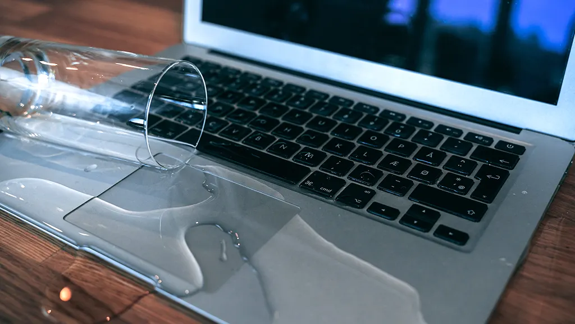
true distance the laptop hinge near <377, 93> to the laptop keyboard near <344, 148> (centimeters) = 8.0
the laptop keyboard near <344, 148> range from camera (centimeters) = 50.2
